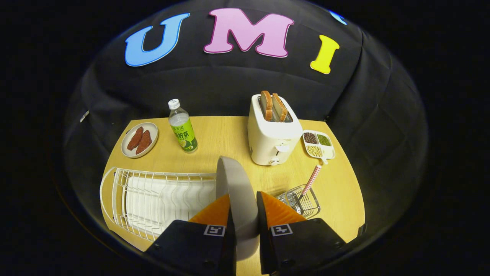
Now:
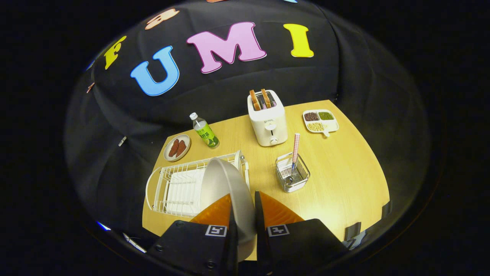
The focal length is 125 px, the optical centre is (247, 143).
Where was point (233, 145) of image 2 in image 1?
[216, 153]
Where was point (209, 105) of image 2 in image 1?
[195, 92]
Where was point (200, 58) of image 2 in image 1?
[211, 33]
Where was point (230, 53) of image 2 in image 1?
[249, 39]
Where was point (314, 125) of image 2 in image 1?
[313, 148]
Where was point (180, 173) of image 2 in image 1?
[141, 179]
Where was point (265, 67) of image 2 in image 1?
[278, 69]
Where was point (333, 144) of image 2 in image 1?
[327, 172]
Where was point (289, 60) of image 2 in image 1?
[304, 69]
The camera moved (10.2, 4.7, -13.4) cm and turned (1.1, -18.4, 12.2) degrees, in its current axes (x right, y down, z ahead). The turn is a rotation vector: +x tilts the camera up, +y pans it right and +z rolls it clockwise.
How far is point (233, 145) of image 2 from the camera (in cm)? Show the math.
Match in image 1: (216, 153)
Lens distortion: small
With the camera's turn undone = (216, 153) rotated by (-1.1, 18.4, -12.2) degrees = (259, 157)
Disparity in x = 259 - 233 = 26 px
Pixels from centre = 259 - 247 = 12 px
Depth = (focal length * move right - pixels from centre * move ahead) / disparity = (125 * 10.2 - 12 * (-13.4)) / 26 = (1275 - (-160.8)) / 26 = 1435.8 / 26 = 55.2 cm
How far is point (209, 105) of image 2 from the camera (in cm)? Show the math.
Match in image 1: (195, 92)
Lens distortion: too large to triangulate
Depth by eye ≈ 68.5 cm
